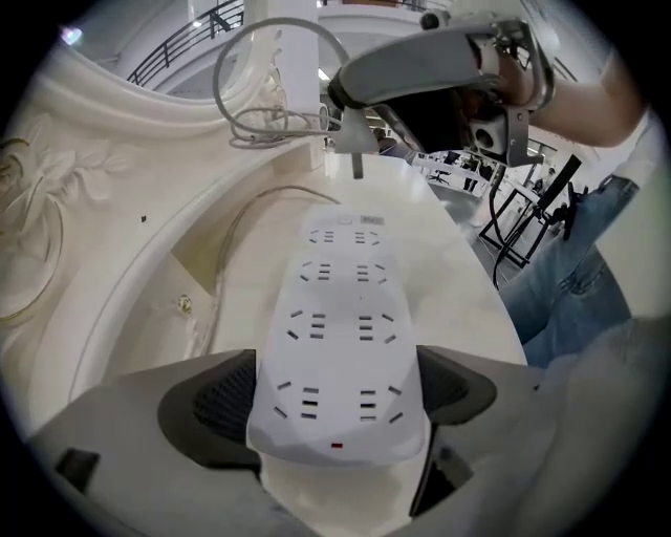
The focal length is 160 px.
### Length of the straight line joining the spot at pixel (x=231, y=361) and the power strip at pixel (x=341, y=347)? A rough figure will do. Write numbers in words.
six centimetres

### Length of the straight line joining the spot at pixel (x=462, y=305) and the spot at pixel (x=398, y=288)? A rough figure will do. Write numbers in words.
nine centimetres

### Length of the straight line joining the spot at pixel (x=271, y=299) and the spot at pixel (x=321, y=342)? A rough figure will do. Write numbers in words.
seven centimetres

